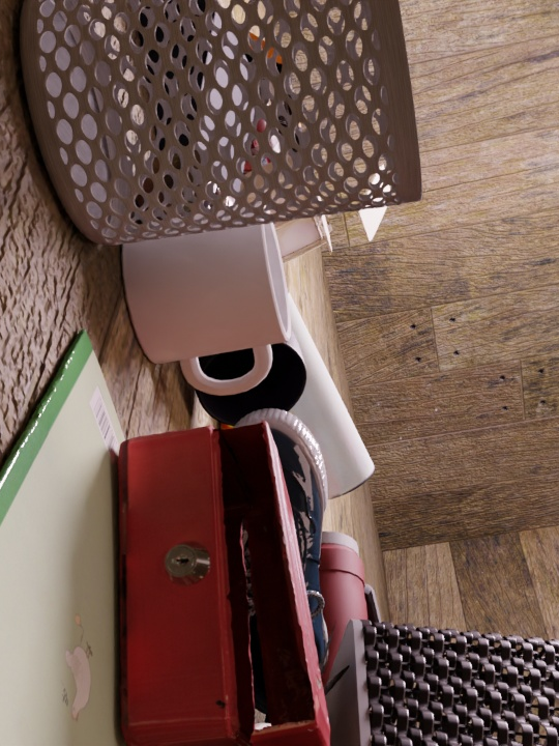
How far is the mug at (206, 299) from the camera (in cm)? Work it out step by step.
Endpoints: (215, 231), (215, 395)
True size ≈ 10.8 cm
Size in pixels = 395 - 231 = 164 px
Focal length ≈ 950 px
Depth = focal length · true size / size in pixels = 950 · 10.8 / 164 = 62.6 cm
